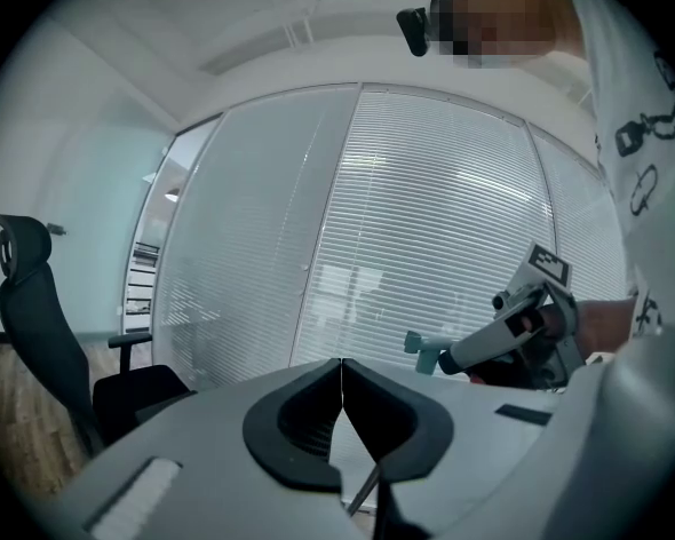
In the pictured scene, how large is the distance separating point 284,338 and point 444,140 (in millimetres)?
1169

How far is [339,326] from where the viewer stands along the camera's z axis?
627 mm

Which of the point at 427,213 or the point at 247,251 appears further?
the point at 247,251

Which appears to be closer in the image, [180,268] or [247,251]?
[247,251]

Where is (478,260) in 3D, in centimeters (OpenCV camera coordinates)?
(54.7, -4.1, 56.0)

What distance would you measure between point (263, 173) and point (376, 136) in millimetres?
602

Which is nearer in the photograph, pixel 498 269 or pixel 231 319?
pixel 498 269

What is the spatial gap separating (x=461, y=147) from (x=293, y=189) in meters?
0.837

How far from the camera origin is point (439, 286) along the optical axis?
22.89 inches

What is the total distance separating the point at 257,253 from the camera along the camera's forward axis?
74.2cm

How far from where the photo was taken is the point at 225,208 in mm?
824

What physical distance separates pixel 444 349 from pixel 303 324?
0.573m

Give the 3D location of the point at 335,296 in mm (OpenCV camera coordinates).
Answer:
(-6, 102, 649)

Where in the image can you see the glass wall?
(427,236)

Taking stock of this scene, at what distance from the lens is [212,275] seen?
780 mm

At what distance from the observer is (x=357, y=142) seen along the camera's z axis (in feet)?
2.385

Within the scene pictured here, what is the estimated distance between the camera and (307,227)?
0.711 meters

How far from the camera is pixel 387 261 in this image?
2.074 ft
